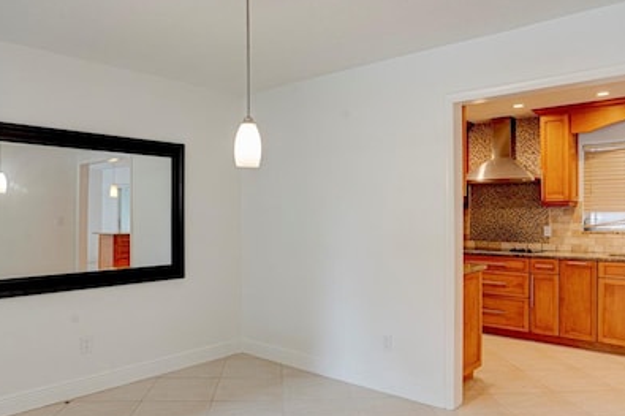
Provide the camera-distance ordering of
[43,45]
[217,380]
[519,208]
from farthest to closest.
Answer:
[519,208], [217,380], [43,45]

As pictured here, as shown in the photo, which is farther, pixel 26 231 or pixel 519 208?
pixel 519 208

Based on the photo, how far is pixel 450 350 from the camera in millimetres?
3528

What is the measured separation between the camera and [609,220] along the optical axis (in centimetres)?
552

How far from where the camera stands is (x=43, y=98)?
347 centimetres

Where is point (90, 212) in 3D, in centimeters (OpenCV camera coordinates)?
(-175, 4, 375)

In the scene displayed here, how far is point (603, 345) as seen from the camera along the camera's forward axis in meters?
5.00

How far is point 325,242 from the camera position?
4.27m

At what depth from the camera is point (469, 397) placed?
375cm

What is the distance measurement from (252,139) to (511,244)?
4.68 m

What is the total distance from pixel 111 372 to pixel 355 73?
3.14 meters

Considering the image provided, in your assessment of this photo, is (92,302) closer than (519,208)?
Yes

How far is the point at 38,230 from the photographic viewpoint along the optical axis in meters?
3.44

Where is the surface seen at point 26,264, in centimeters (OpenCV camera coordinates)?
(-205, 41, 336)

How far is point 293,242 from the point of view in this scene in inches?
178

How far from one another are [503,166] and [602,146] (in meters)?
0.99

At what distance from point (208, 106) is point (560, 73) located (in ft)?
9.63

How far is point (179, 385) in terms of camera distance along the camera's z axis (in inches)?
154

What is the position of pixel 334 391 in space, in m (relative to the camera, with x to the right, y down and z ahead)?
(0.16, 1.44, 3.84)

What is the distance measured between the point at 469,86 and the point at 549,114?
265 cm

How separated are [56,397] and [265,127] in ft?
9.51

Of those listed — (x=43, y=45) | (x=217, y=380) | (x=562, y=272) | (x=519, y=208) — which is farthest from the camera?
(x=519, y=208)

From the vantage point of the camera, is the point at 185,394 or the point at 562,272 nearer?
the point at 185,394
